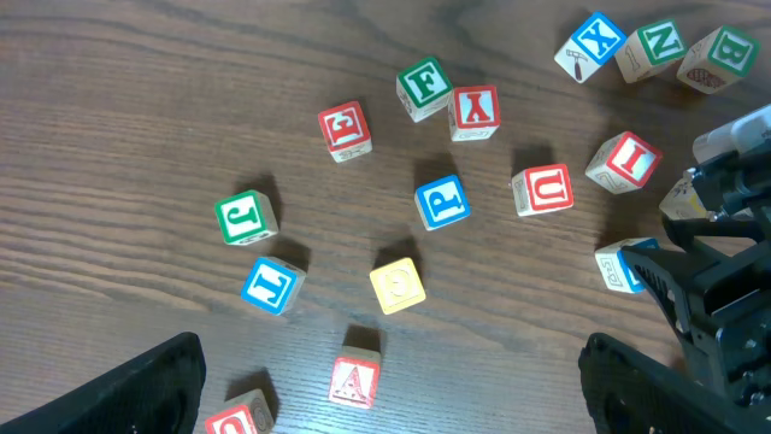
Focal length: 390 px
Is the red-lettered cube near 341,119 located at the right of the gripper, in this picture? no
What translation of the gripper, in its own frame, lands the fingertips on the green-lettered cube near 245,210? 0.097 m to the left, 0.040 m down, 0.170 m forward.
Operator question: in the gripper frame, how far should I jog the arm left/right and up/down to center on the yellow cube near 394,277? 0.005 m to the right, 0.079 m down.
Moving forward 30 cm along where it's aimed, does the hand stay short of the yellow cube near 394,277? no
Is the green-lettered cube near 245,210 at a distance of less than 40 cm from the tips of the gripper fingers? yes
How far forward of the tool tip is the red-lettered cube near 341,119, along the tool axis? Approximately 0.203 m.
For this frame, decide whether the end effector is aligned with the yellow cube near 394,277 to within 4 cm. no
